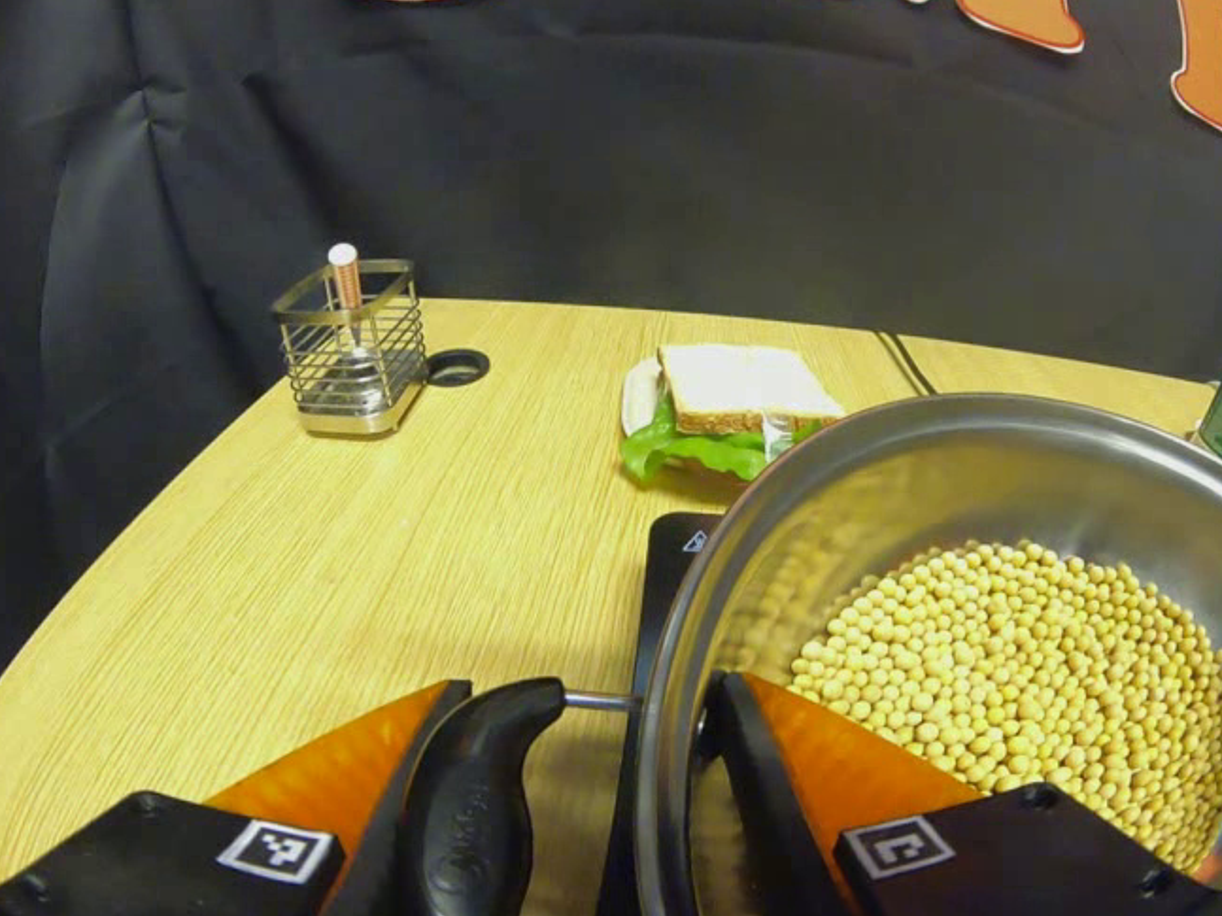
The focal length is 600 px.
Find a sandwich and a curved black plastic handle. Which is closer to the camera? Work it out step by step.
Sandwich: at (726, 405), depth: about 32.0 cm
Curved black plastic handle: at (467, 807), depth: about 8.3 cm
Depths: 8.3 < 32.0
Answer: curved black plastic handle
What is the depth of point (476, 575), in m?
0.270
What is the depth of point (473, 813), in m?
0.082
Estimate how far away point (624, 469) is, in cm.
34.5
